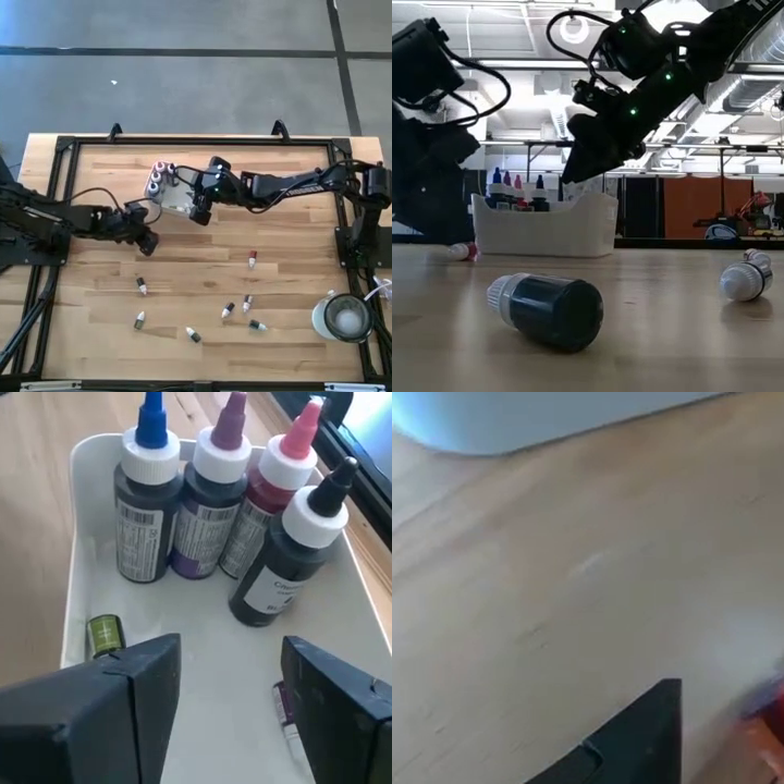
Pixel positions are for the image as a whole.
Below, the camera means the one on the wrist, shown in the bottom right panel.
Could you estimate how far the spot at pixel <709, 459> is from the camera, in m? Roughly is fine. 0.14
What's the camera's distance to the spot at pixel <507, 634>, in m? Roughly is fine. 0.12
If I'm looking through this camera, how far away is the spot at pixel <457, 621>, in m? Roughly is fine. 0.12
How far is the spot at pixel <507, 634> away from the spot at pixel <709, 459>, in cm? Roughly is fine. 7
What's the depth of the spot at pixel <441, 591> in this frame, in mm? 127
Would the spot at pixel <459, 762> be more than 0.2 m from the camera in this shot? no
